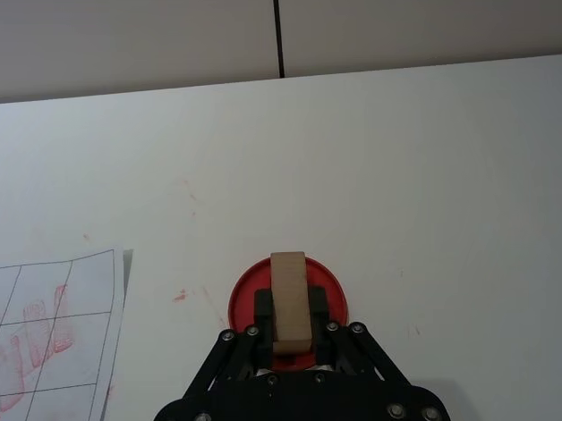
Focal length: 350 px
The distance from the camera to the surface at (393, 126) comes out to 28.2 centimetres.
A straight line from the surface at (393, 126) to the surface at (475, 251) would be 11.7 centimetres long.
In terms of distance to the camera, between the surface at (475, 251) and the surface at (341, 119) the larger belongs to the surface at (341, 119).
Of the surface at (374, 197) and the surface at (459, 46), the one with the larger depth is the surface at (459, 46).
